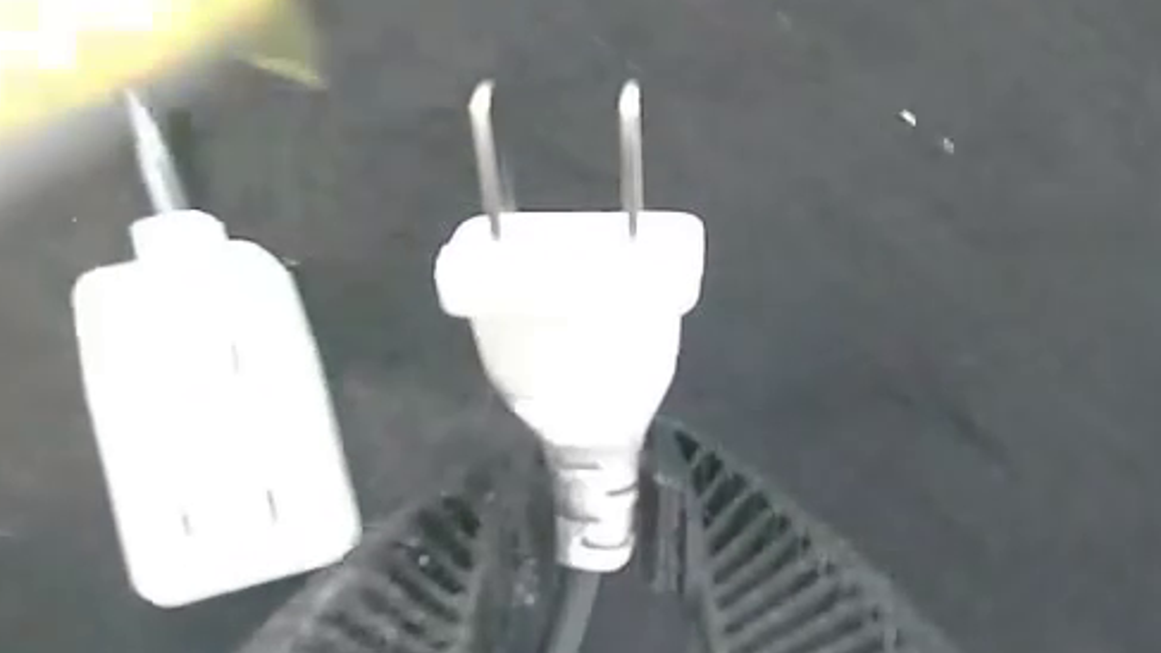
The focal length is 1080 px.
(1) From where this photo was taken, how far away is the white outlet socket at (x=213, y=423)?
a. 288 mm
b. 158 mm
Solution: b
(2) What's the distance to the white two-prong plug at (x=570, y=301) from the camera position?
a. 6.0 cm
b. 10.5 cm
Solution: b
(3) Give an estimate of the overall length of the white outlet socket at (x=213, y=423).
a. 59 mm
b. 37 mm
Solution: a
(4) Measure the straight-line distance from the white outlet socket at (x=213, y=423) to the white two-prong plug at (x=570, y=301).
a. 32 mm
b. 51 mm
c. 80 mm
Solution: c
